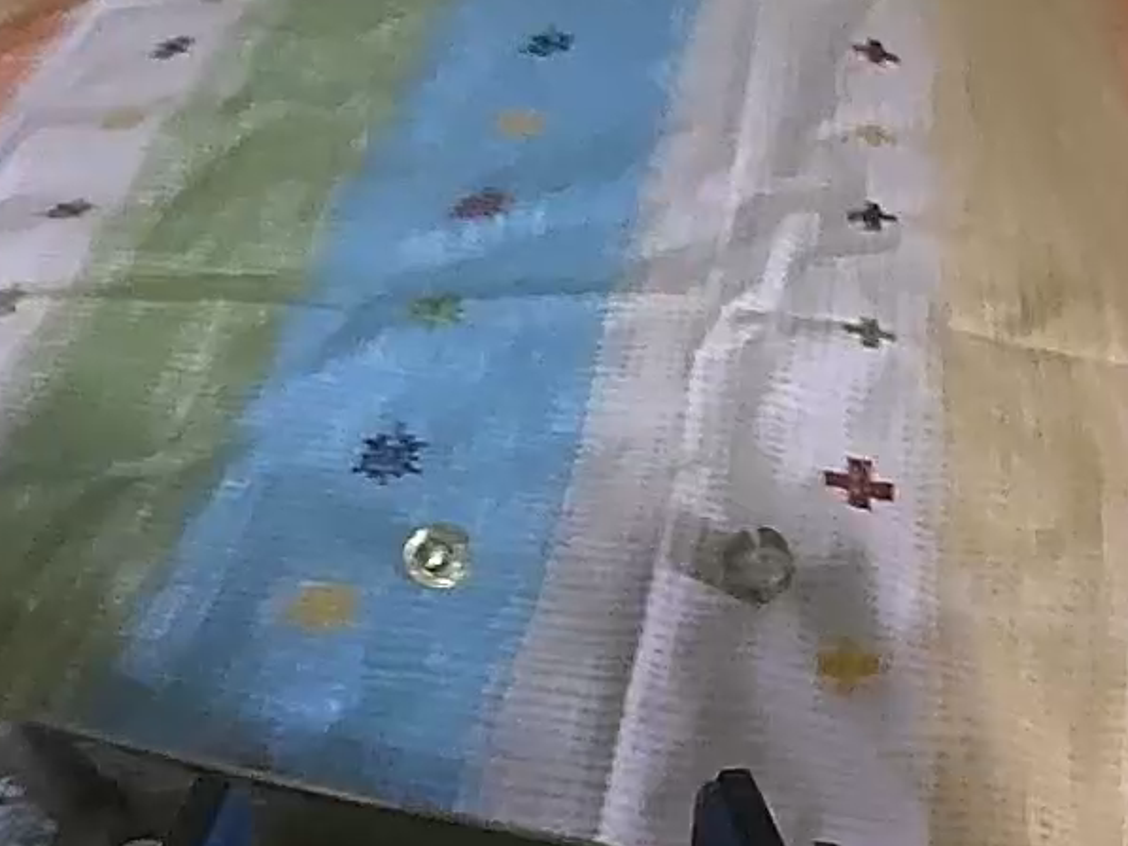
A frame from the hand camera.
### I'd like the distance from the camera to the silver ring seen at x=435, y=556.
Approximately 323 mm.

